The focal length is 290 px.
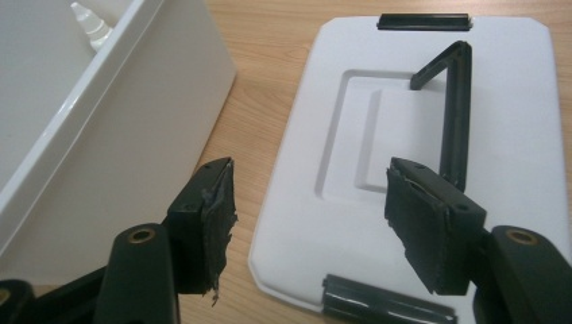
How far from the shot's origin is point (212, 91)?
25.7 cm

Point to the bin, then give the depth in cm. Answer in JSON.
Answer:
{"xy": [155, 115], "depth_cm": 19.9}

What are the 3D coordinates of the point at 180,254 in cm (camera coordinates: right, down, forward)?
(-2.6, 2.3, 7.2)

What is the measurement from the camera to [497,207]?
0.552 feet

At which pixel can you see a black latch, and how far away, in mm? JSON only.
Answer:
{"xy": [424, 22], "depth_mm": 234}

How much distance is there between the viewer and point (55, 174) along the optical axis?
144mm

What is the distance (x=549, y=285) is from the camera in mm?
52

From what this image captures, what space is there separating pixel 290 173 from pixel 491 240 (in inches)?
5.83

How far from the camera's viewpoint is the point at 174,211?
0.070 metres

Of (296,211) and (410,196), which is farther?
(296,211)

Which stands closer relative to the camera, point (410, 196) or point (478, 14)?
point (410, 196)

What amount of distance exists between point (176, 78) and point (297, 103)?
0.092 m

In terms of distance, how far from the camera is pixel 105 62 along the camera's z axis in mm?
147

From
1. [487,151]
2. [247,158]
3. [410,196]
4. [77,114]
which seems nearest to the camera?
[410,196]

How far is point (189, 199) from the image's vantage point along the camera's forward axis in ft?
0.246

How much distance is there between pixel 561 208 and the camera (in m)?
0.161

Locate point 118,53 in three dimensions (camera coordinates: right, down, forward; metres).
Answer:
(-0.087, -0.057, 0.152)

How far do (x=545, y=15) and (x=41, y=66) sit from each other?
1.453 feet

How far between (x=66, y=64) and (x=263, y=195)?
0.234 m
